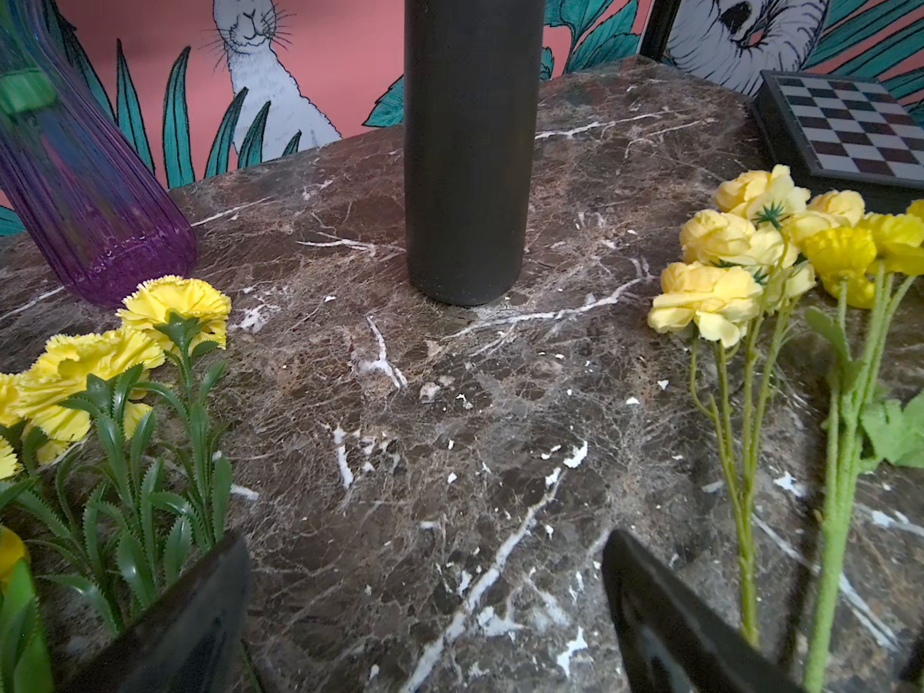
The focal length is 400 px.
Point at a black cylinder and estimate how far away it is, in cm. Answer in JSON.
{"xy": [474, 21], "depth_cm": 19.8}
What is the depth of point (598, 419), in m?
0.265
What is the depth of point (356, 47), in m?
0.508
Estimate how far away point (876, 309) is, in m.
0.281
